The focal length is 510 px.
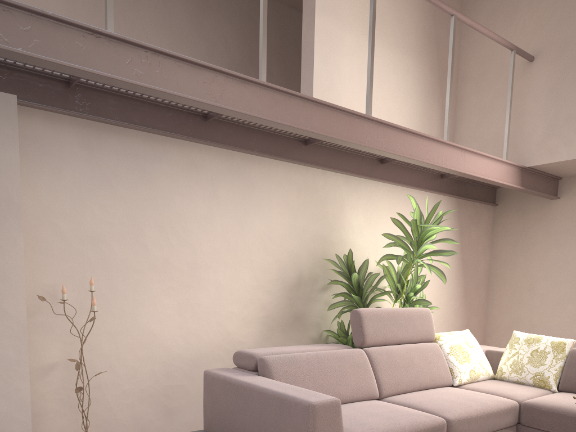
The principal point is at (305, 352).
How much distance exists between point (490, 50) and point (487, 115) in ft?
1.97

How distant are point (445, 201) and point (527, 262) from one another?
115 centimetres

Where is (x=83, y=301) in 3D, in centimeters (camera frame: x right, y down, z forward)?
(-136, -31, 312)

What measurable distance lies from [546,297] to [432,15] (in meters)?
3.00

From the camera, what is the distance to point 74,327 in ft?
10.2

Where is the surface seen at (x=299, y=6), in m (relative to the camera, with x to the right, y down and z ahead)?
(-0.07, -3.97, 5.85)

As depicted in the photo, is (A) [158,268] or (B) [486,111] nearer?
(A) [158,268]

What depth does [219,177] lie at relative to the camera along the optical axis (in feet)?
11.8

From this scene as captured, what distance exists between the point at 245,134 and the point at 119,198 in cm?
106

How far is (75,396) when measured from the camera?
124 inches

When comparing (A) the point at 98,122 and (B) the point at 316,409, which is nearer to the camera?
(B) the point at 316,409

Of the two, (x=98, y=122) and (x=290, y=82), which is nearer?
(x=98, y=122)

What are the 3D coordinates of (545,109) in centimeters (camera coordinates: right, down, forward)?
(216, -218, 458)

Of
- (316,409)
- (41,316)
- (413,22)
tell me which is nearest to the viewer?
(316,409)

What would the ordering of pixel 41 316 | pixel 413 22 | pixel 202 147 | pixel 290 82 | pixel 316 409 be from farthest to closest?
pixel 290 82 > pixel 413 22 > pixel 202 147 > pixel 41 316 > pixel 316 409

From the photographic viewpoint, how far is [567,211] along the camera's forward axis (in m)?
5.14

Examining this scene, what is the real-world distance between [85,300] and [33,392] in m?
0.63

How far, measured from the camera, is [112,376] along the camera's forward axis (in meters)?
3.29

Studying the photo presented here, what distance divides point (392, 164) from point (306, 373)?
263cm

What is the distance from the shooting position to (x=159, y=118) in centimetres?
327

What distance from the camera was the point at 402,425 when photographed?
2661 millimetres

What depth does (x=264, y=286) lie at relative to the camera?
12.9 feet

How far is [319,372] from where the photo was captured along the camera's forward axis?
9.82 feet
